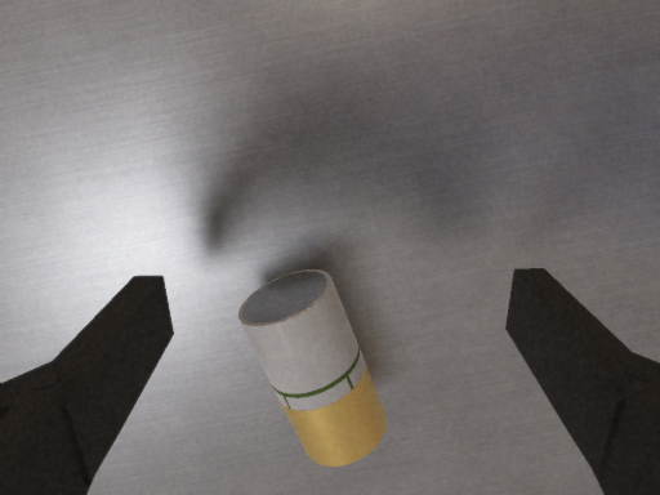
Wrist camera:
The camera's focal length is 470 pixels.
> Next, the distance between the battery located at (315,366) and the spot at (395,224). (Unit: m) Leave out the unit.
0.056
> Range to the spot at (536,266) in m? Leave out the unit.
0.173
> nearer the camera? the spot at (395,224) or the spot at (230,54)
spot at (230,54)
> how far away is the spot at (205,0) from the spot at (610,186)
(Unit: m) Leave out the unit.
0.144
